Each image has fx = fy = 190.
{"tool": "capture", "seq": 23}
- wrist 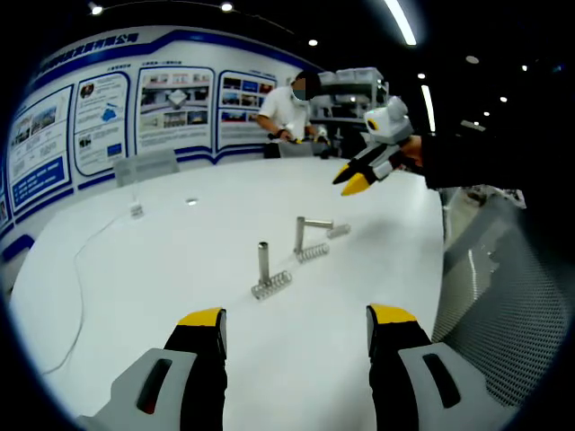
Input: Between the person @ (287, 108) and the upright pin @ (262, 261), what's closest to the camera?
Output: upright pin
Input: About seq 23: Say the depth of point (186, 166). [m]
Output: 1.95
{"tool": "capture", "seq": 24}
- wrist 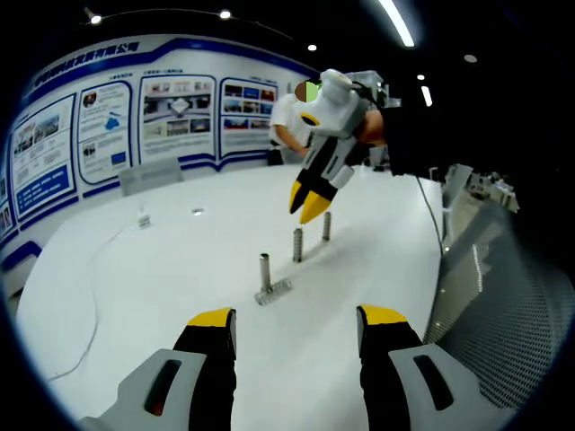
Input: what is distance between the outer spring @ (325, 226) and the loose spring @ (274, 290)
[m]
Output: 0.18
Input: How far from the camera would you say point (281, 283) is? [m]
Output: 0.26
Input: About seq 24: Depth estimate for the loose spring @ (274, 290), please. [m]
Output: 0.25
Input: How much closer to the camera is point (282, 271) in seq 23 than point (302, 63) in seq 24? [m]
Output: 2.25
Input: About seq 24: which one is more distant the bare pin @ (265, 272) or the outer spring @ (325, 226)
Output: outer spring
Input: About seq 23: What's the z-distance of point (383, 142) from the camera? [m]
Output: 0.30
